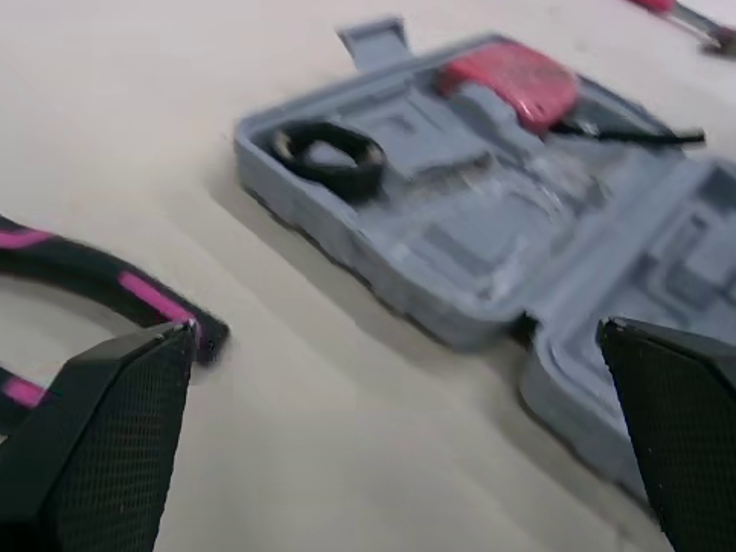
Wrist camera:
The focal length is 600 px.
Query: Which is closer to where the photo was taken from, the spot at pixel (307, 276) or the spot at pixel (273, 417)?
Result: the spot at pixel (273, 417)
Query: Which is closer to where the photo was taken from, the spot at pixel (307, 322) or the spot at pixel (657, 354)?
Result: the spot at pixel (657, 354)
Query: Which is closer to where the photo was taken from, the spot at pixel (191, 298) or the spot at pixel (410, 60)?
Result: the spot at pixel (191, 298)
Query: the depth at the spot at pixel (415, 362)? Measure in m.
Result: 0.182 m
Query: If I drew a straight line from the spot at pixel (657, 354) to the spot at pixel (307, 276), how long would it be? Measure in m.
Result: 0.129 m
